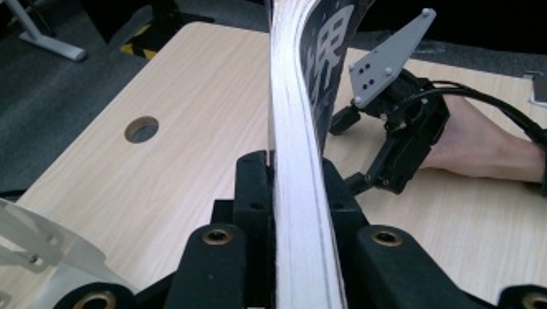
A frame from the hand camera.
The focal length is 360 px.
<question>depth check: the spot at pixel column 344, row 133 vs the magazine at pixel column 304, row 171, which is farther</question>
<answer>spot at pixel column 344, row 133</answer>
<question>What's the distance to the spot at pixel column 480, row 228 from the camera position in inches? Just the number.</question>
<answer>14</answer>
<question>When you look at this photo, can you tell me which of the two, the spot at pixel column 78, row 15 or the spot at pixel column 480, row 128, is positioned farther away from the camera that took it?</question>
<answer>spot at pixel column 78, row 15</answer>
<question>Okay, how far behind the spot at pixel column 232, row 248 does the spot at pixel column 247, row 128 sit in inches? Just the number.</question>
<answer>16</answer>
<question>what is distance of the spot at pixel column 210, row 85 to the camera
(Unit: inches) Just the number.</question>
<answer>21</answer>
